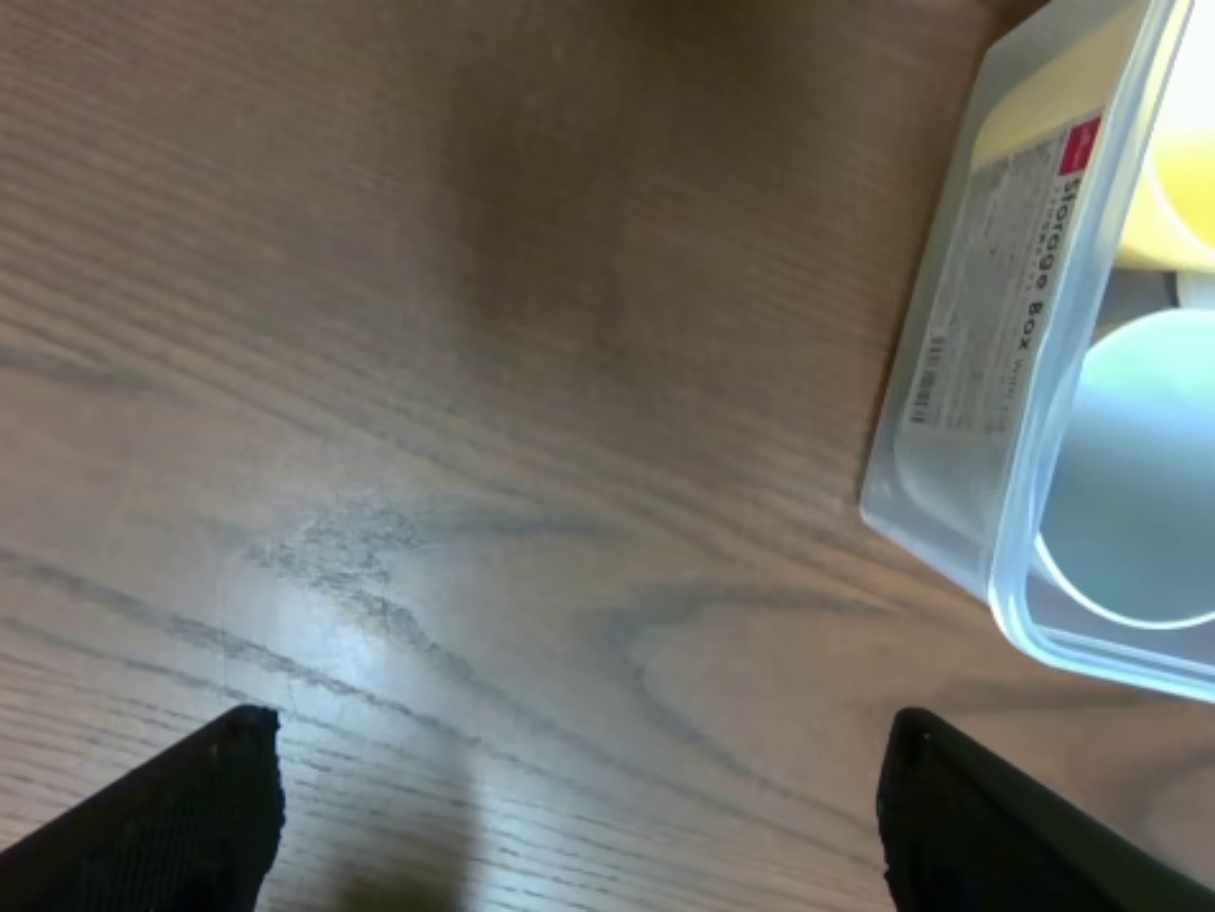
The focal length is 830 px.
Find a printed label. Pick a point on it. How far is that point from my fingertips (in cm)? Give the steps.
Where the fingertips would meet: pixel (561, 753), depth ≈ 9.5 cm
Printed label: pixel (997, 289), depth ≈ 20.7 cm
Ahead = object depth - fingertip depth = 20.7 - 9.5 = 11.2 cm
Right of the fingertips ≈ 10.9 cm
Down from the fingertips ≈ -7.7 cm
Distance = sqrt(ahead^2 + right^2 + down^2) = sqrt(11.2^2 + 10.9^2 + (-7.7)^2) = 17.4 cm
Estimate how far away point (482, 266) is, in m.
0.255
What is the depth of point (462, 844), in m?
0.279
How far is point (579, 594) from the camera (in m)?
0.272
